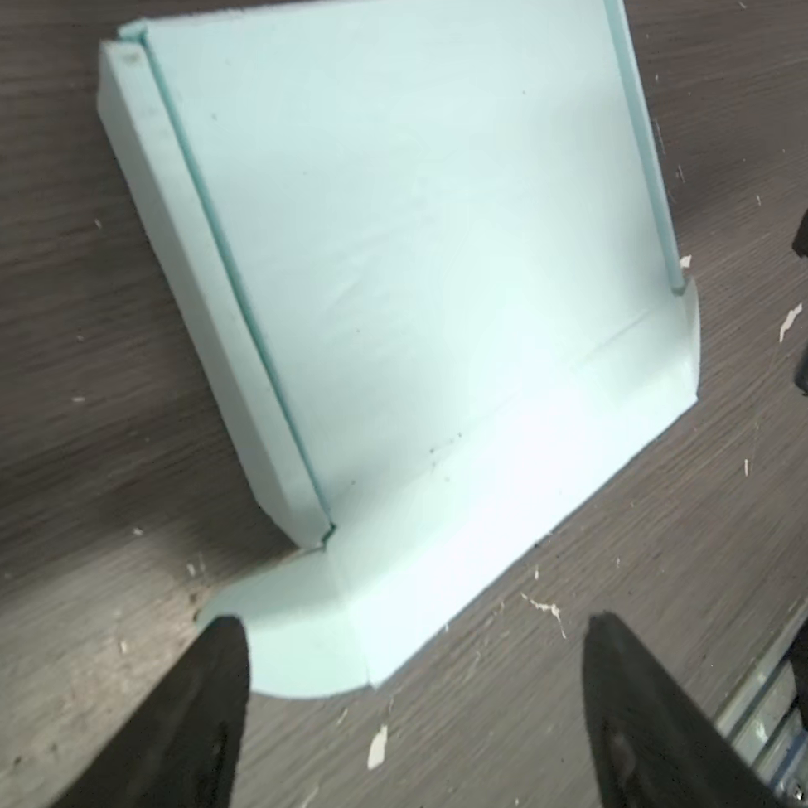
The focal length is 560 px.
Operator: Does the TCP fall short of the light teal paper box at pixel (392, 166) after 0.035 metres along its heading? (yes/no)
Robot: Yes.
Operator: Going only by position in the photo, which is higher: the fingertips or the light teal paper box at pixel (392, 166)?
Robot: The light teal paper box at pixel (392, 166).
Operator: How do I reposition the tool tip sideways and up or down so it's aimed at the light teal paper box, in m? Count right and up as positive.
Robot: -0.003, +0.063
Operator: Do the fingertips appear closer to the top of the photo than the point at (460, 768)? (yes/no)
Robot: Yes.
